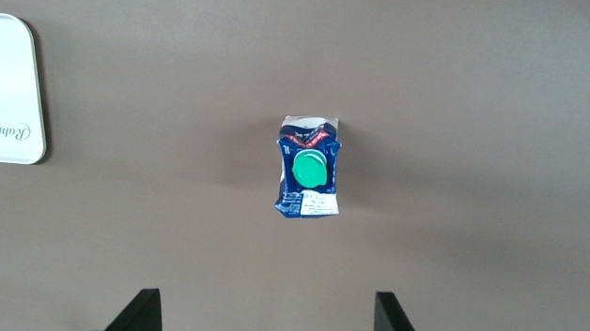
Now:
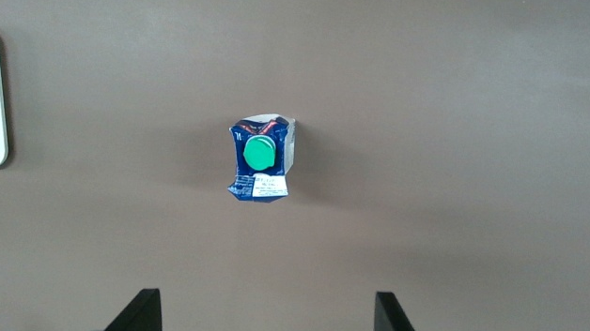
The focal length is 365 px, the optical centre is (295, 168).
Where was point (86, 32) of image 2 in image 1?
[121, 24]
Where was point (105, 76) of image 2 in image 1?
[140, 71]
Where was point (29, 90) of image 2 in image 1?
[65, 84]
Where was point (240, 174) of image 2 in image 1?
[289, 192]
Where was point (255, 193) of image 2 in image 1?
[303, 211]
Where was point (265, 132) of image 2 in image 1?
[314, 144]
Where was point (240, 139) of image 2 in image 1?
[288, 152]
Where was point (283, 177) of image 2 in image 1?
[334, 195]
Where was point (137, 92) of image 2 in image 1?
[173, 88]
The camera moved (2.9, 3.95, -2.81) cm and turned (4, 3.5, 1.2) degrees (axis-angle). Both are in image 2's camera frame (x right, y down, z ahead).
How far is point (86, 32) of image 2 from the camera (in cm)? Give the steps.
In image 1: (121, 24)
Lens distortion: small
With the camera's turn undone = (121, 24) rotated by (-4, -3.5, -1.2) degrees = (95, 53)
Parallax in y = 53 - 32 = 21 px
Pixels from centre = 53 - 168 = -115 px
Depth = (focal length * move down - pixels from centre * move ahead) / parallax = (365 * 3.95 - (-115) * (-2.81)) / 21 = (1441.75 - 323.15) / 21 = 1118.6 / 21 = 53.3 cm
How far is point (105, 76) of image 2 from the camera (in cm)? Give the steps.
In image 1: (140, 71)
Lens distortion: small
With the camera's turn undone = (140, 71) rotated by (-4, -3.5, -1.2) degrees = (114, 99)
Parallax in y = 99 - 76 = 23 px
Pixels from centre = 99 - 168 = -69 px
Depth = (focal length * move down - pixels from centre * move ahead) / parallax = (365 * 3.95 - (-69) * (-2.81)) / 23 = (1441.75 - 193.89) / 23 = 1247.86 / 23 = 54.3 cm
